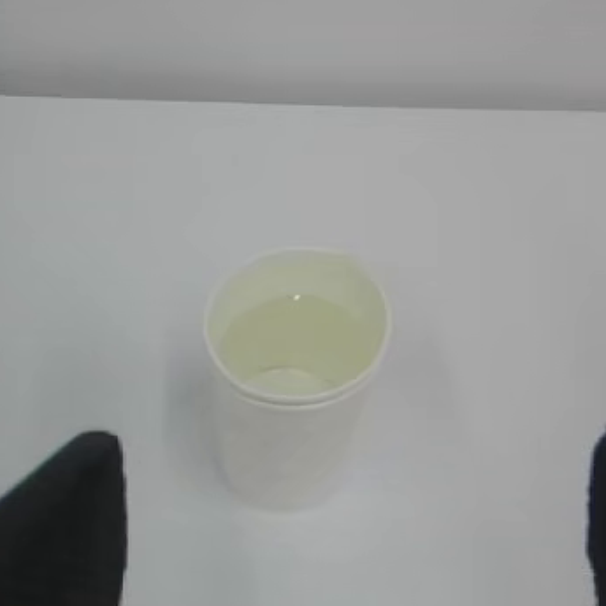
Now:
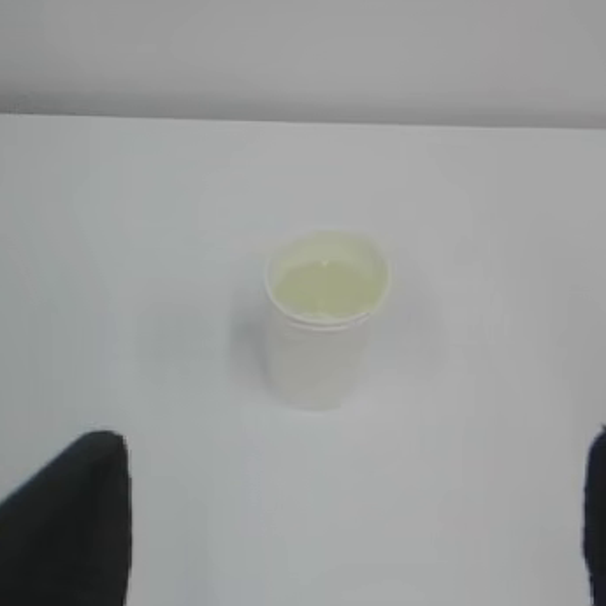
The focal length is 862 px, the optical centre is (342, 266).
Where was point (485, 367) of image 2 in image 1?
[522, 434]
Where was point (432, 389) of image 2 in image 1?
[452, 468]
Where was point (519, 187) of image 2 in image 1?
[543, 184]
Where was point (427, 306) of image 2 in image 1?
[437, 348]
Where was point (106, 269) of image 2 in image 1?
out of view
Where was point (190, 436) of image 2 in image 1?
hidden
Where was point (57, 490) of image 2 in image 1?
on the gripper
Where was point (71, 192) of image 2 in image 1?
out of view
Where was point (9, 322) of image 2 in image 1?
out of view
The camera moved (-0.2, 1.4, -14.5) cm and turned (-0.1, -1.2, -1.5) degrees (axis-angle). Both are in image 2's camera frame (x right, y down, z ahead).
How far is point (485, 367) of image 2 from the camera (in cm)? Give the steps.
In image 1: (522, 434)
Lens distortion: small
Without the rotation = (522, 434) rotated by (0.1, 1.2, 1.5) degrees = (536, 438)
Shift in y = 438 − 367 = 71 px
Pixels from centre = 438 − 266 = 172 px
Depth = (focal length × move down − pixels from centre × move ahead) / shift = (862 × 1.4 − 172 × (-14.5)) / 71 = (1206.8 − (-2494)) / 71 = 3700.8 / 71 = 52.1 cm
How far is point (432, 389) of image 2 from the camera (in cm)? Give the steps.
In image 1: (452, 468)
Lens distortion: small
Without the rotation = (452, 468) rotated by (0.1, 1.2, 1.5) degrees = (465, 470)
Shift in y = 470 − 389 = 81 px
Pixels from centre = 470 − 266 = 204 px
Depth = (focal length × move down − pixels from centre × move ahead) / shift = (862 × 1.4 − 204 × (-14.5)) / 81 = (1206.8 − (-2958)) / 81 = 4164.8 / 81 = 51.4 cm
